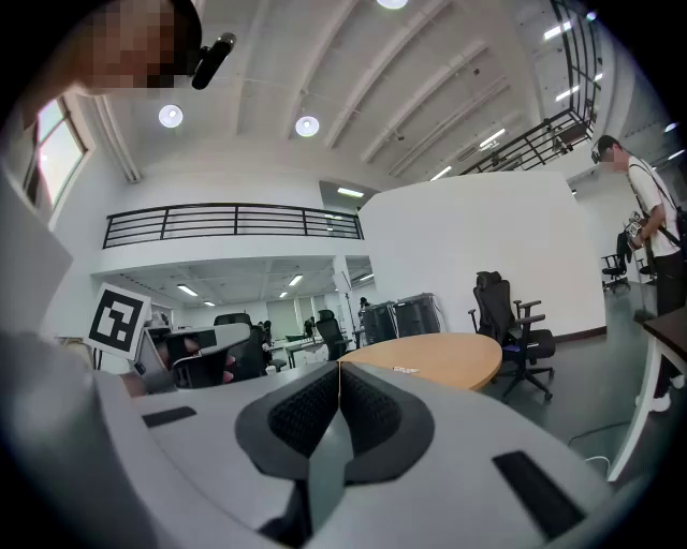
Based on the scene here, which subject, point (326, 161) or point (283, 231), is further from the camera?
point (326, 161)

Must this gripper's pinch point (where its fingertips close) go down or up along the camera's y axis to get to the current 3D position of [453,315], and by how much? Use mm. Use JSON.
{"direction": "down", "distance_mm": 543}

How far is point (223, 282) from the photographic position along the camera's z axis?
4084mm

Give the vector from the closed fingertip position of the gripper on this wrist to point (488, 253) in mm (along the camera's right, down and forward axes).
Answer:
(2219, -463, 1826)

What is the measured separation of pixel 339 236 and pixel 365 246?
0.765 meters

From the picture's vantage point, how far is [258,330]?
1484 millimetres

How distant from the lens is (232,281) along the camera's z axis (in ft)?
13.629

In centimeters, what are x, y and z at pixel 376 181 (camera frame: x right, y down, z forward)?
(136.8, -387.3, 571.2)

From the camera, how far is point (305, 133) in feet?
9.947

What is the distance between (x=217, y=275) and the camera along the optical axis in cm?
354.4

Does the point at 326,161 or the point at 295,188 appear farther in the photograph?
the point at 326,161

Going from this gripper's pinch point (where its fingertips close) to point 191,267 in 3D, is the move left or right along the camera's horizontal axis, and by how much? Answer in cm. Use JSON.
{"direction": "left", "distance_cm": 322.8}

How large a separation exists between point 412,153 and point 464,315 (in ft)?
21.463

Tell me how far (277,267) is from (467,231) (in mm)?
4232

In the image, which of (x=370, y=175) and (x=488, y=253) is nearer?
(x=488, y=253)

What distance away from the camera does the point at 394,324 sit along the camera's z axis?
9.848 ft

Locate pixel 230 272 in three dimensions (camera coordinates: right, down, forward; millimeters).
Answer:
(-2759, -200, 3607)

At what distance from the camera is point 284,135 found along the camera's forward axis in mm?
3927

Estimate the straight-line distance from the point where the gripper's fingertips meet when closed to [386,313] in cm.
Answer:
308.6

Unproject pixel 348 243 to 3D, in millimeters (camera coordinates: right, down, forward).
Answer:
(180, -926, 4018)

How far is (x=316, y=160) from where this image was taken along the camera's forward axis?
448.7cm

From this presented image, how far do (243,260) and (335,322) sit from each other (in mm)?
2030

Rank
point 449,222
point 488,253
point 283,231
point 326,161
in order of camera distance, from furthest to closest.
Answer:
1. point 326,161
2. point 283,231
3. point 449,222
4. point 488,253

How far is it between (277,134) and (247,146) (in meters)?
1.157

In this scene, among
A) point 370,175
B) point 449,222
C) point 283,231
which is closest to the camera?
point 449,222

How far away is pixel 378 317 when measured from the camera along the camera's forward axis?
293.6 cm

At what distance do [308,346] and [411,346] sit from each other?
2461mm
